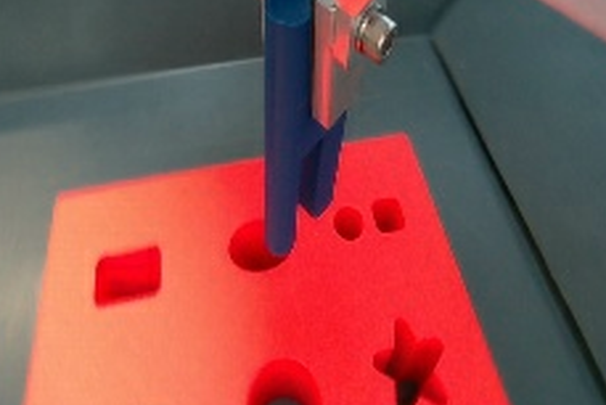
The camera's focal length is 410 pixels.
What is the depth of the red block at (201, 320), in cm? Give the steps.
Physical size ~ 22.9 cm
Opposite edges: (41, 320), (475, 320)
Size in the image = 475 - 41 = 434 px
Distance = focal length * physical size / size in the image = 410 * 22.9 / 434 = 21.6 cm
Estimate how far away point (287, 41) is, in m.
0.12
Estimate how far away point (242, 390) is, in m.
0.20
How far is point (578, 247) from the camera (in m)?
0.27
